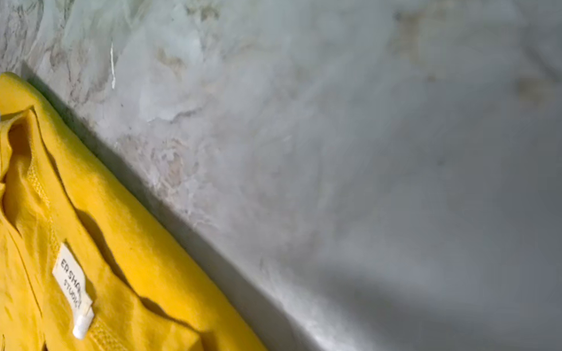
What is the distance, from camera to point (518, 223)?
7.9 cm

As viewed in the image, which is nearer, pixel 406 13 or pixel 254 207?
pixel 406 13

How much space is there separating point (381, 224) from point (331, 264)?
0.016m

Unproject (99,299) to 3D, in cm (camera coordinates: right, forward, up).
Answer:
(-6.8, 13.2, -4.4)

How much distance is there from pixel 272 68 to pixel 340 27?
0.064 feet

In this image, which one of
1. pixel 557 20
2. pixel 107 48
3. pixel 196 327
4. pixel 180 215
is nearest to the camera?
pixel 557 20

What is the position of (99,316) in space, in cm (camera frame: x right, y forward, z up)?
(-6.7, 12.9, -4.9)

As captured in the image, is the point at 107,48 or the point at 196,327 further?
the point at 107,48

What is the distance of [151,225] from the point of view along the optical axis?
0.434 ft

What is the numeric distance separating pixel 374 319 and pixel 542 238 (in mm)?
34

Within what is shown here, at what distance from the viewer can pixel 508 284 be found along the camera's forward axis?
0.080m

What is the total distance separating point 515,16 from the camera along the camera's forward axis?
78mm

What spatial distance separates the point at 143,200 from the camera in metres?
0.148

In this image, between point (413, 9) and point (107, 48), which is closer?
point (413, 9)

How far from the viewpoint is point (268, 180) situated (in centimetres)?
11.0

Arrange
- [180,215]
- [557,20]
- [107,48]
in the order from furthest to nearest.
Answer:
[107,48], [180,215], [557,20]

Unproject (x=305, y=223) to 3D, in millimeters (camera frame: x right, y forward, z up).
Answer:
(5, 103, -12)

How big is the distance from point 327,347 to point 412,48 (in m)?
0.067

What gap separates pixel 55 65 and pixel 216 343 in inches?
6.62

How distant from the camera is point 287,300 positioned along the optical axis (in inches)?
4.24

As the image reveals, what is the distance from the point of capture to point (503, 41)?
7.9 cm

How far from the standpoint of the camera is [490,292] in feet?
0.267
